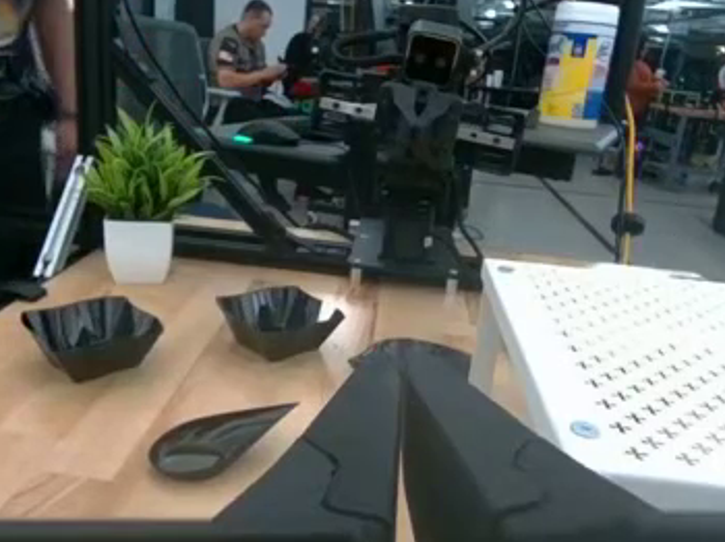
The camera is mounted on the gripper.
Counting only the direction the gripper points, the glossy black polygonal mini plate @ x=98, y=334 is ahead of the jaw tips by 0.354 m.
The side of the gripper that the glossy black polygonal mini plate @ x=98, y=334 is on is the left.
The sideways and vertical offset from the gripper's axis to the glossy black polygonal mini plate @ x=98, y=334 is 0.189 m left and 0.168 m down.
